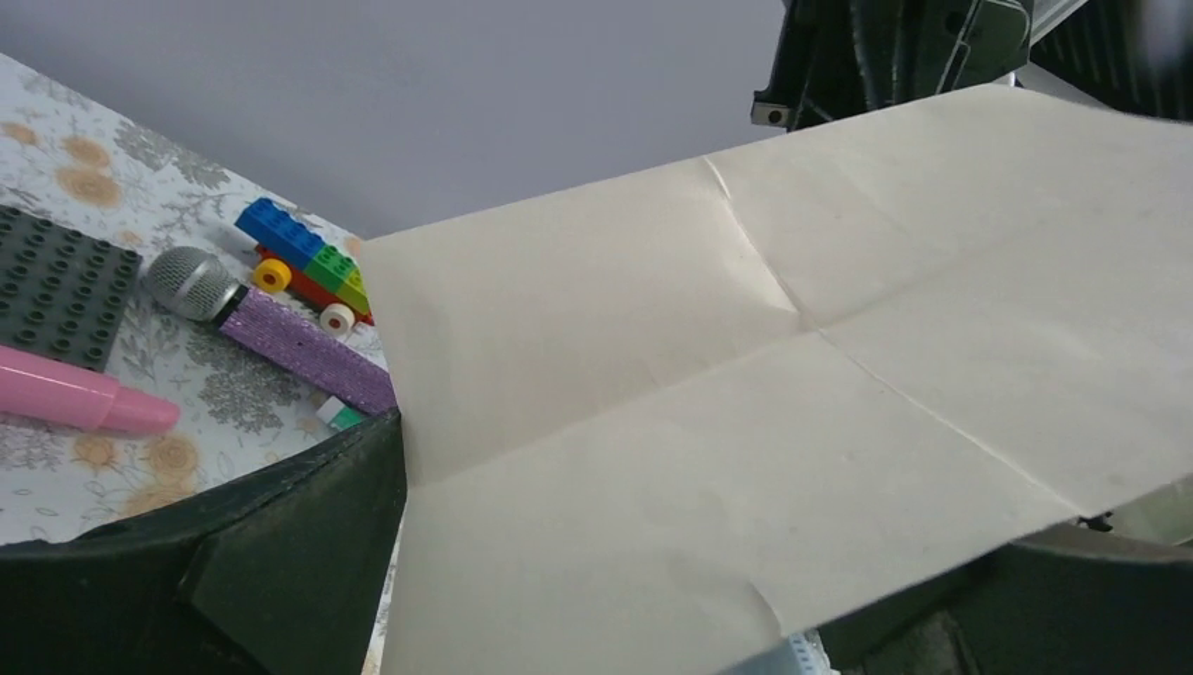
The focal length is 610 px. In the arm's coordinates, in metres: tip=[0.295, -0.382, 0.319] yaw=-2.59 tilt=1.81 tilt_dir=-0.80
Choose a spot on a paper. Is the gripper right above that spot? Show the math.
Paper: at (777, 449)
Spot straight below the gripper: (590, 420)
Offset right in the image ≈ 0.012 m
Offset up in the image ≈ -0.033 m
Image right, in the arm's axes = (cos(yaw), sin(yaw)) = (cos(-2.59), sin(-2.59)) = (-0.852, -0.524)
Image up, in the arm's axes = (-sin(yaw), cos(yaw)) = (0.524, -0.852)
Move = offset right · image right + offset up · image up = 0.012 · (-0.852, -0.524) + (-0.033) · (0.524, -0.852) = (-0.028, 0.022) m
Goal = tip + move = (0.295, -0.382) + (-0.028, 0.022) = (0.267, -0.360) m
Length of the move = √((-0.028)² + 0.022²) = 0.036 m
Lined up (within 0.02 m)? 0.036 ≥ 0.02, so no
